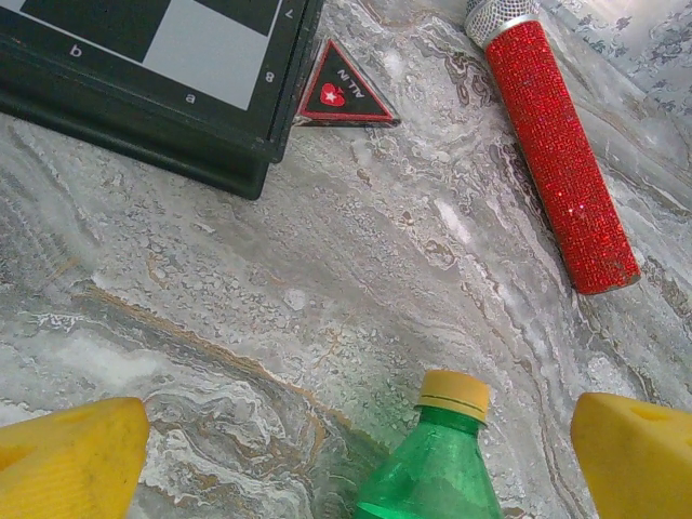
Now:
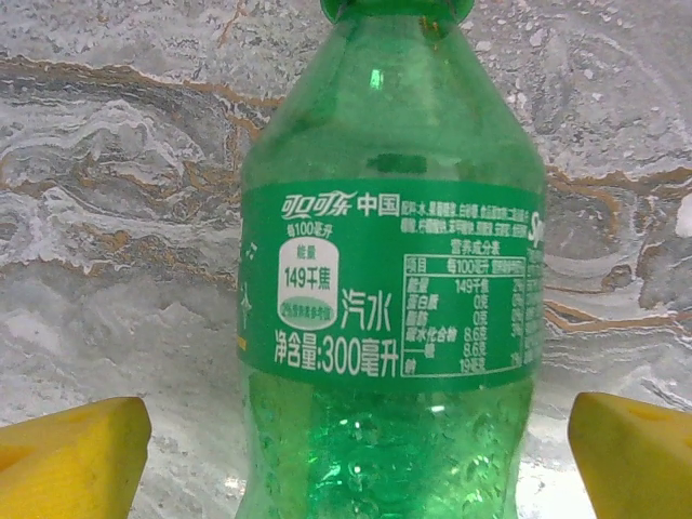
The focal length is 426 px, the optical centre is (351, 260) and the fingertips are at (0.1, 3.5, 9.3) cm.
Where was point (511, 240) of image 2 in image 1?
out of view
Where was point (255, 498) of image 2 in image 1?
out of view
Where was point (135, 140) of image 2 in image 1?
[245, 411]
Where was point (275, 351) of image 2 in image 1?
out of view
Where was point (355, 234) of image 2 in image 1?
out of view
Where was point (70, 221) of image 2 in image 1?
[180, 458]
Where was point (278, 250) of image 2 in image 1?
out of view
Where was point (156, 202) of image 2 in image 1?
[244, 459]
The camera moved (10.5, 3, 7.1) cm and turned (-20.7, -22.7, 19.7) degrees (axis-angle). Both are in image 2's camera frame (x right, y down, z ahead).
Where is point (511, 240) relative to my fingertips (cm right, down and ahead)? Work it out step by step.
In image 1: out of view, so can't triangulate
Depth ≈ 7.4 cm
Right of the camera = (x − centre x) × depth / focal length = (511 − 351) × 7.4 / 426 = 2.8 cm
Down from the camera = (y − centre y) × depth / focal length = (240 − 260) × 7.4 / 426 = -0.3 cm
From the fingertips = (right, down, depth) − fingertips = (2.8, -0.3, 7.4) − (0.1, 3.5, 9.3) = (2.7, -3.8, -1.9) cm
Is that point where the fingertips would close? no
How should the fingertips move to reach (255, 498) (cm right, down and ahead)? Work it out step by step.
In image 1: out of view, so can't triangulate
Depth ≈ 8.8 cm
Right of the camera = (x − centre x) × depth / focal length = (255 − 351) × 8.8 / 426 = -2.0 cm
Down from the camera = (y − centre y) × depth / focal length = (498 − 260) × 8.8 / 426 = 4.9 cm
From the fingertips = (right, down, depth) − fingertips = (-2.0, 4.9, 8.8) − (0.1, 3.5, 9.3) = (-2.1, 1.4, -0.5) cm
Is that point where the fingertips would close? maybe
